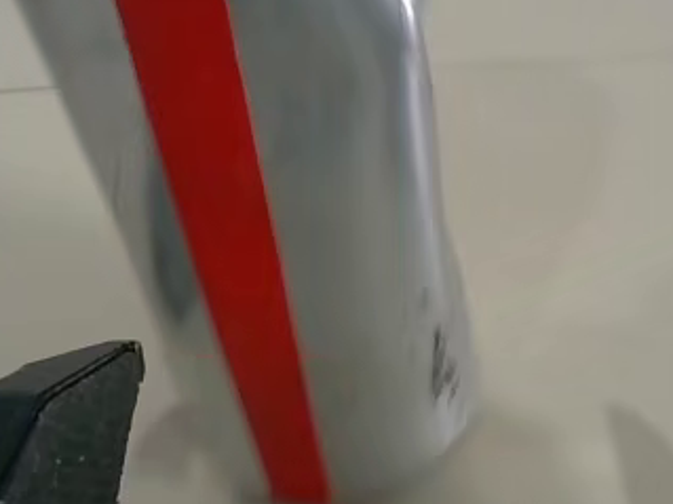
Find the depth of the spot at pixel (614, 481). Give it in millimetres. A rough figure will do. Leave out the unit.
130
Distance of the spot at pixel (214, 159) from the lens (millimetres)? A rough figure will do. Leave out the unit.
92
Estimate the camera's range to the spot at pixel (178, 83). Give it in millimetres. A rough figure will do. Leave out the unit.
87
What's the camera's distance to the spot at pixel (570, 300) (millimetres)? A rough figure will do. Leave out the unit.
161
